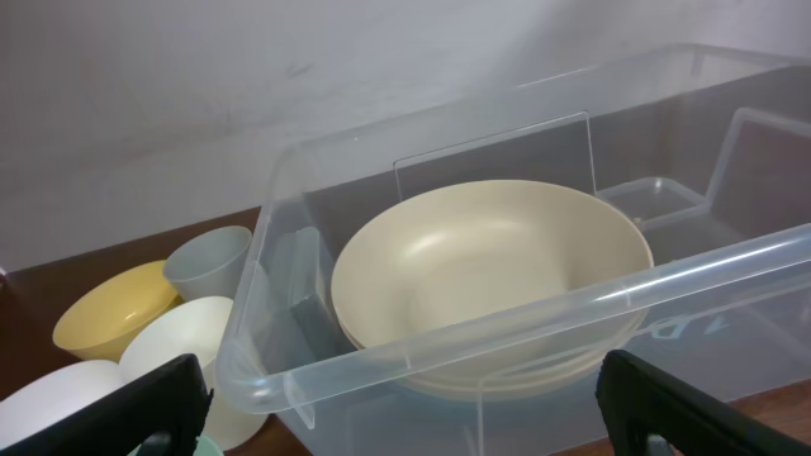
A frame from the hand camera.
### How far should you strafe to line up with the cream bowl at (494, 259), in mm?
72 millimetres right.

### Give the along-axis distance from the fingertip plane to the cream bowl at (494, 259). (in mm)
Roughly 222 millimetres.

